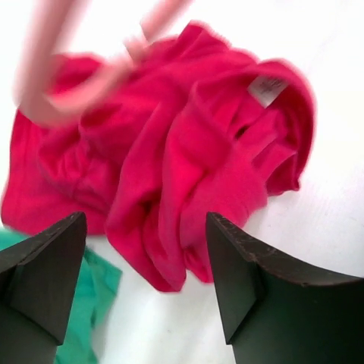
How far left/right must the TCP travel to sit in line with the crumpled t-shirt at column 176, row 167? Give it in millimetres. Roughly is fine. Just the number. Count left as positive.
-20

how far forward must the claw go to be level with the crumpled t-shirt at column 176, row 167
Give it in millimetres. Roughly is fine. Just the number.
49

